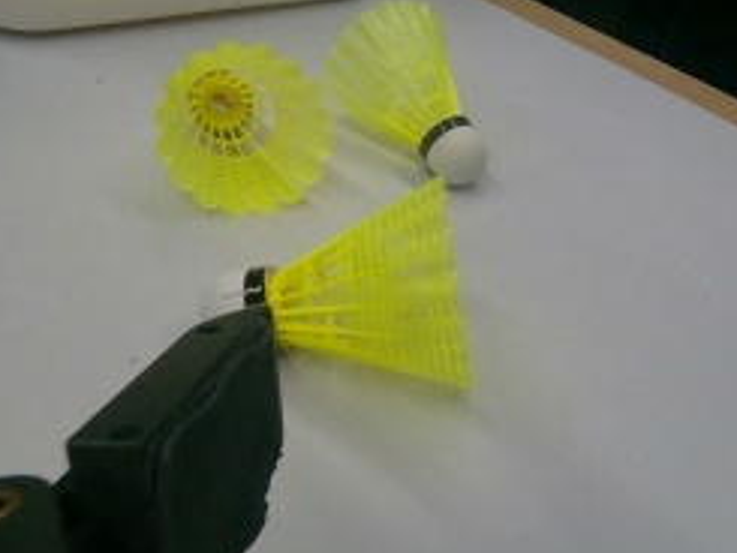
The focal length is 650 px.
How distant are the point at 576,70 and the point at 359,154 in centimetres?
18.9

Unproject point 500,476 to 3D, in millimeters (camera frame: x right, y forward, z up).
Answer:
(38, 183, -58)

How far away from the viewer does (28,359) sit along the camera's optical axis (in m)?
0.206

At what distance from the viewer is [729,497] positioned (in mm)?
180

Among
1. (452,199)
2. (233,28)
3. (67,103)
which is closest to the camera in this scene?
(452,199)

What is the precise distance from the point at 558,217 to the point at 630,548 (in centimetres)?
15.5

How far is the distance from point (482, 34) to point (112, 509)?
17.08 inches

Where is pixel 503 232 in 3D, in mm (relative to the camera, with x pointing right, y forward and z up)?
(58, 273, 18)

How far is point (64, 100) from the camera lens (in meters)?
0.319

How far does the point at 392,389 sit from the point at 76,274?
0.373ft

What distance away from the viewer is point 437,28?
30.1 centimetres

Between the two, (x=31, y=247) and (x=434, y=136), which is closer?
(x=31, y=247)

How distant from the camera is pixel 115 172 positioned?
0.280m

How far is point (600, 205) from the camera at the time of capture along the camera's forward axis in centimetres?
29.5

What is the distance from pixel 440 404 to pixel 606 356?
0.066m

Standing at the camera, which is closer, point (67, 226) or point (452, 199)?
point (67, 226)

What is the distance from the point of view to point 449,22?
0.453m

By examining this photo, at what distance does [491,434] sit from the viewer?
0.194m

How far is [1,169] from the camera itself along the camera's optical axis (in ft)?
0.903

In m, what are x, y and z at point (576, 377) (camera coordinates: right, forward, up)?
(0.071, 0.213, -0.034)

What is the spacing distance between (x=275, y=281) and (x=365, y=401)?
0.148ft

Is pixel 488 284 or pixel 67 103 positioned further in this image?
pixel 67 103

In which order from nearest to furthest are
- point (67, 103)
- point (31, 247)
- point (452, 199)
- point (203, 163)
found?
point (31, 247)
point (203, 163)
point (452, 199)
point (67, 103)
